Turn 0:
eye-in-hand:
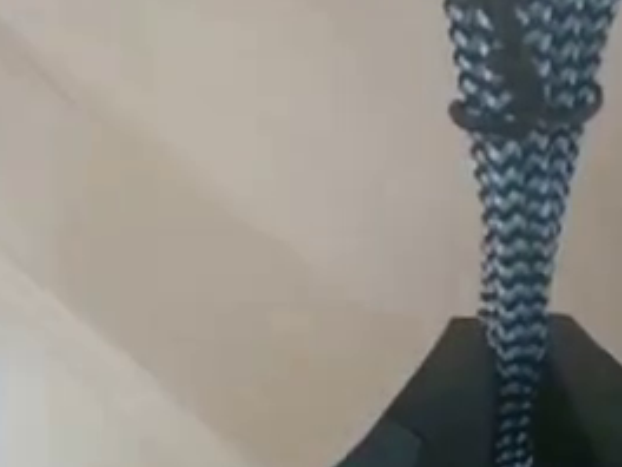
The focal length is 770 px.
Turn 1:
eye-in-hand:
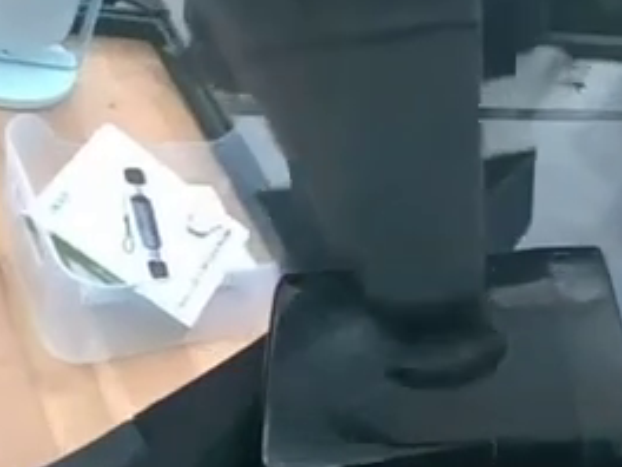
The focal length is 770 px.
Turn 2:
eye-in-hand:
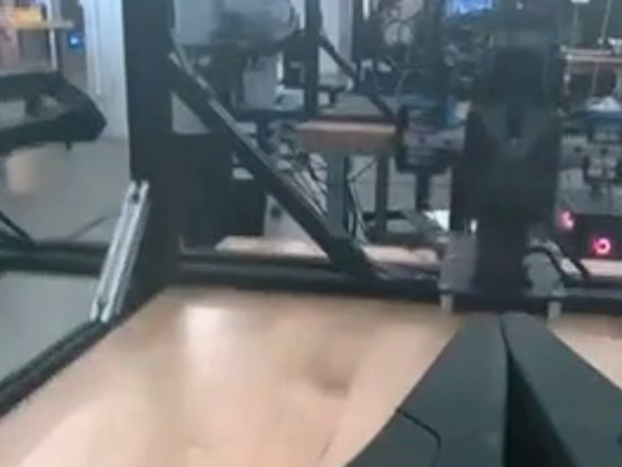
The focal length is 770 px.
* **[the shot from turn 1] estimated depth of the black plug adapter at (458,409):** 84 mm
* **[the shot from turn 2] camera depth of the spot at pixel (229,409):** 564 mm
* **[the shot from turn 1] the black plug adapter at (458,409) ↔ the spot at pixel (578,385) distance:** 14 mm
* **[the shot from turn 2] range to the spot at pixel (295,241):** 898 mm
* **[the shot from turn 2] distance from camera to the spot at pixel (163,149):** 784 mm
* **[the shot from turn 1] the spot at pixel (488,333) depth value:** 90 mm
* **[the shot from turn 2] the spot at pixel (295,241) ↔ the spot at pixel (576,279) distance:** 322 mm
